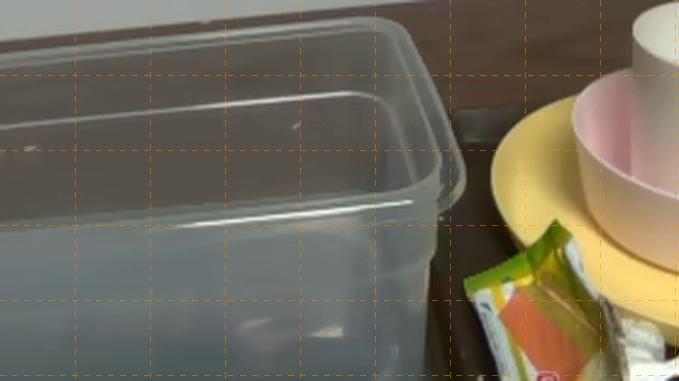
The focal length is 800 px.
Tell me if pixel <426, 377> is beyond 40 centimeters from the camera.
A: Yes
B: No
B
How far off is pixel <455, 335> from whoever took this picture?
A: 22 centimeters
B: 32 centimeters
B
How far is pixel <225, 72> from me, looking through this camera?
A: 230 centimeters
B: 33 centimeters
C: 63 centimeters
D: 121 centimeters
B
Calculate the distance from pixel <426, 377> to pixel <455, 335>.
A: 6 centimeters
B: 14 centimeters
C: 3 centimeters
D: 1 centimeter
C
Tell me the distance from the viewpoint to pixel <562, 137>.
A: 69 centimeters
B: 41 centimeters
B
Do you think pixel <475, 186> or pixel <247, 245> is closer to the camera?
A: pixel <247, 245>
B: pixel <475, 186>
A
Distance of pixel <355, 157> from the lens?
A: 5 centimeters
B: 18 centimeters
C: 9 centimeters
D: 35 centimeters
D
